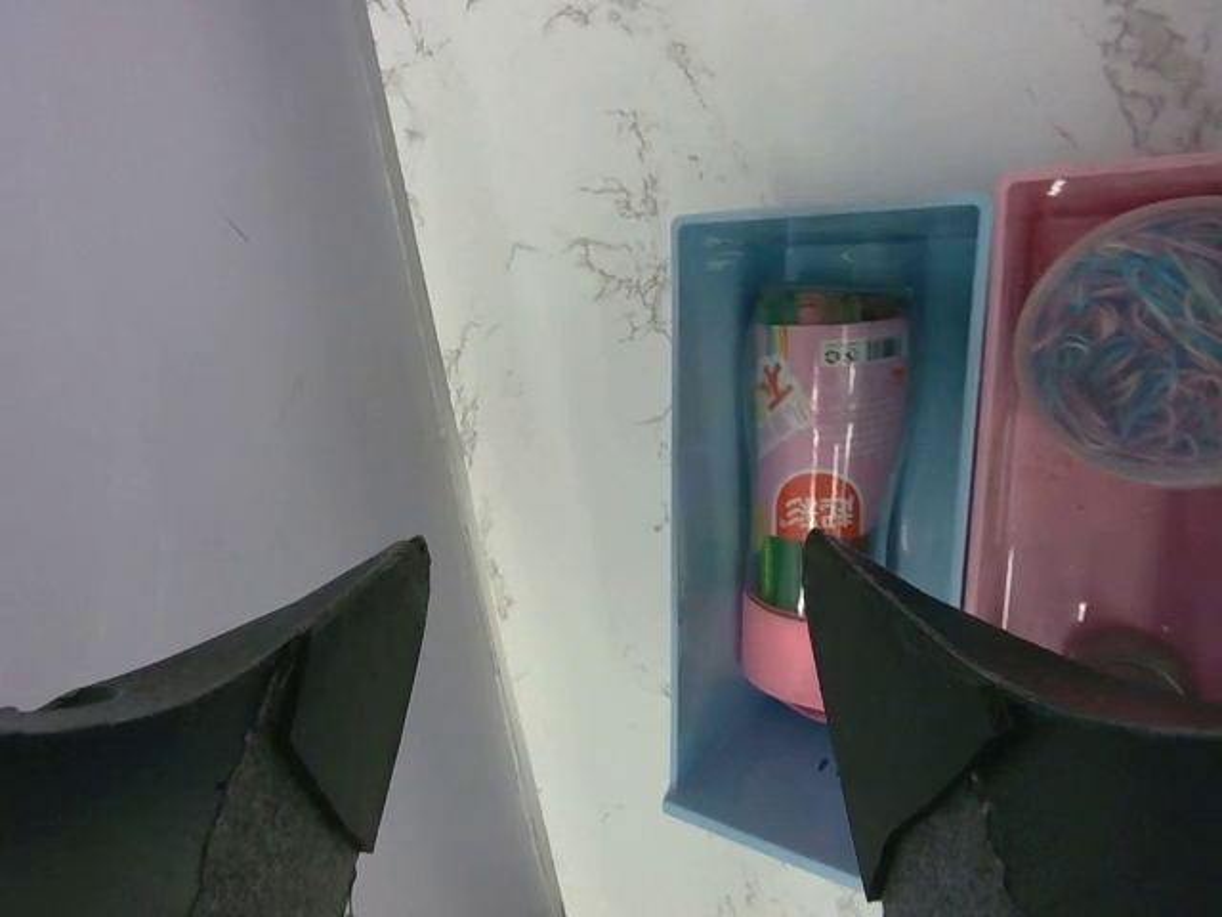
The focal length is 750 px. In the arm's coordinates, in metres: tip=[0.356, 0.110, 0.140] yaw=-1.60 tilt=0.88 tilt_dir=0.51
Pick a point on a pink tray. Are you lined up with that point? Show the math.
Pink tray: pixel (1075, 549)
Going straight down, the gripper lands at: (760, 489)
Error right in the picture ≈ 0.081 m
Error up in the picture ≈ -0.018 m
Picture right, in the arm's axes = (cos(yaw), sin(yaw)) = (cos(-1.60), sin(-1.60)) = (-0.029, -1.000)
Picture up, in the arm's axes = (-sin(yaw), cos(yaw)) = (1.000, -0.029)
Move = error right × picture right + error up × picture up = 0.081 × (-0.029, -1.000) + (-0.018) × (1.000, -0.029) = (-0.020, -0.080) m
Goal = tip + move = (0.356, 0.110) + (-0.020, -0.080) = (0.336, 0.030) m
Length of the move = √((-0.020)² + (-0.080)²) = 0.082 m
Lined up (within 0.02 m)? 0.082 ≥ 0.02, so no
